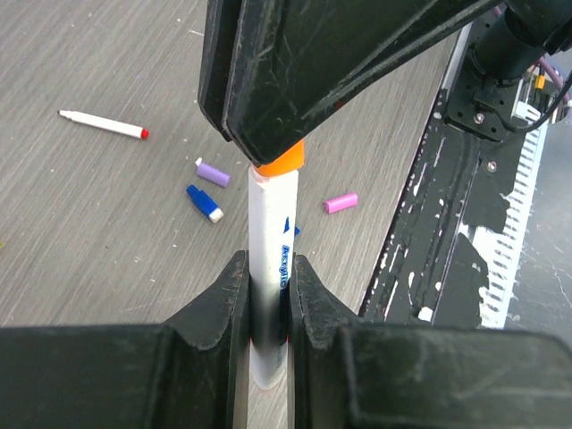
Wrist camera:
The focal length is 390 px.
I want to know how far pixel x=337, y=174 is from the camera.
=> around 15.1 inches
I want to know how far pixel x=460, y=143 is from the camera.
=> around 16.5 inches
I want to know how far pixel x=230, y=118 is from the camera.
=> around 2.9 inches
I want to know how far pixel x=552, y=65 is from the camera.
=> around 18.9 inches
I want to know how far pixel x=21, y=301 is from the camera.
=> around 11.8 inches
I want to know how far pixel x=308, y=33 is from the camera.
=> around 2.6 inches
